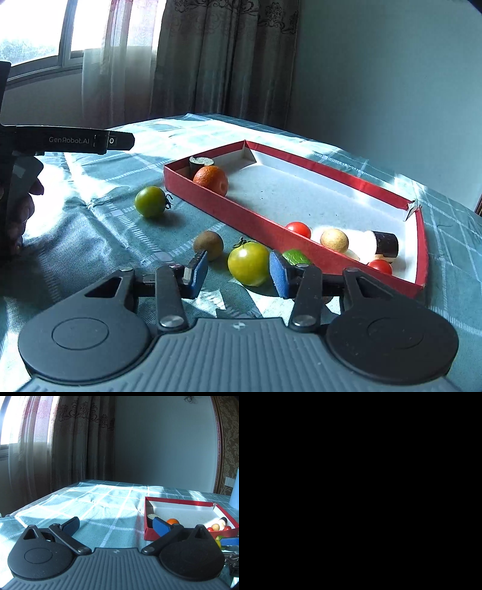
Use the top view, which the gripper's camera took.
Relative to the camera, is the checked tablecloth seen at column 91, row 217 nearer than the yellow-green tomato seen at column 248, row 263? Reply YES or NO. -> NO
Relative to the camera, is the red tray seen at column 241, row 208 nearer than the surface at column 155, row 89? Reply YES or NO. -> YES
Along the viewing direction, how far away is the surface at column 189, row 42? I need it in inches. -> The surface at column 189, row 42 has a depth from the camera of 33.1 inches.
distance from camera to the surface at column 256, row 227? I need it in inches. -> The range from the camera to the surface at column 256, row 227 is 8.3 inches.
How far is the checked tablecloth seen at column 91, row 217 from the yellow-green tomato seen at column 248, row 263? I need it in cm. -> The straight-line distance between the checked tablecloth seen at column 91, row 217 and the yellow-green tomato seen at column 248, row 263 is 17.6 centimetres.
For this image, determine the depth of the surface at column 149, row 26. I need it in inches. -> The range from the camera to the surface at column 149, row 26 is 28.2 inches.
